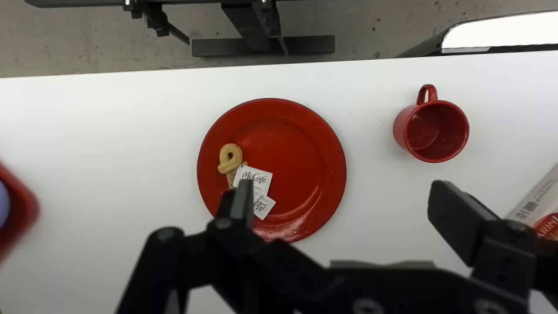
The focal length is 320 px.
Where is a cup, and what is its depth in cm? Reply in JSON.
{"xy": [430, 130], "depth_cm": 53.6}
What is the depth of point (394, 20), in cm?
142.5
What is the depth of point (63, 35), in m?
1.591
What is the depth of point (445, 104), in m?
0.465
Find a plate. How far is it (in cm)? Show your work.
Pixel: (296, 161)
Edges: (205, 136), (342, 197)
Size in the image = sqrt((342 - 205)^2 + (197 - 136)^2) = 150 px
Actual size: about 26.2 cm
Depth = focal length * actual size / size in the image = 320 * 26.2 / 150 = 55.9 cm
